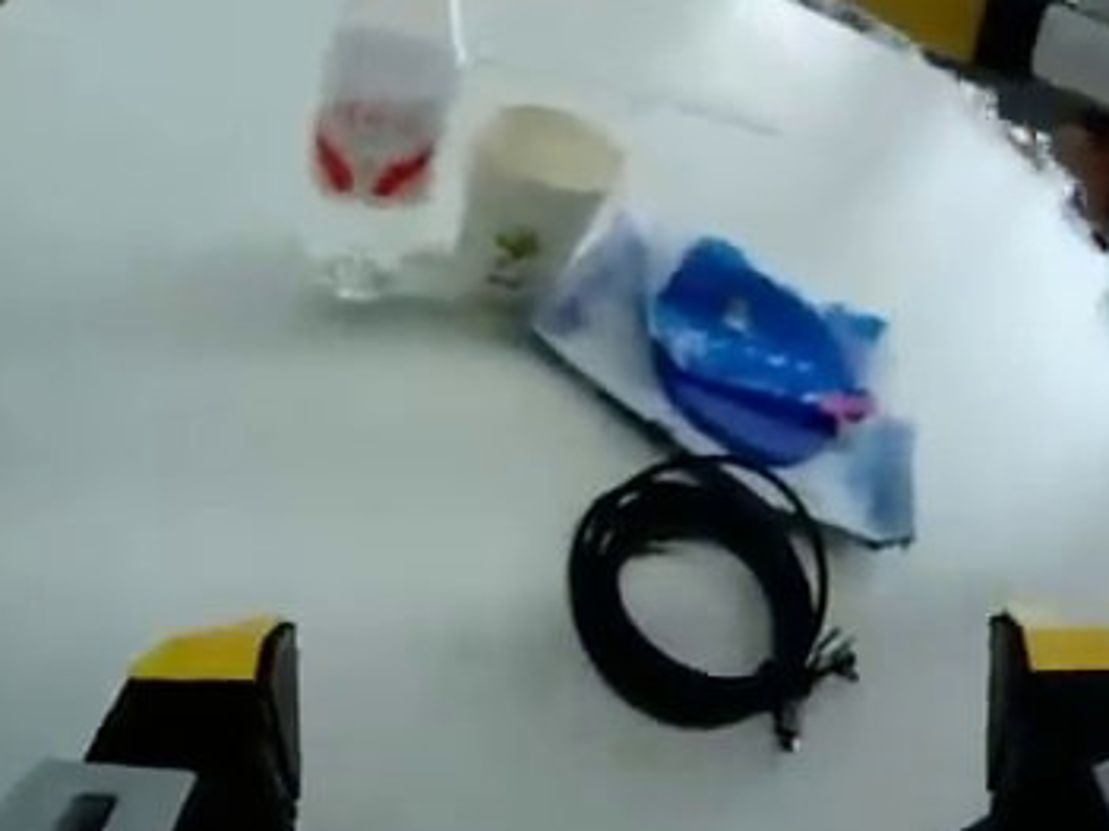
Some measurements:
Let me know whether the paper cup exceeds 0.085 m in width. Return a boolean.

False

I'd like the real length of the paper cup, please. Reply in plain English.

It's about 0.097 m long.

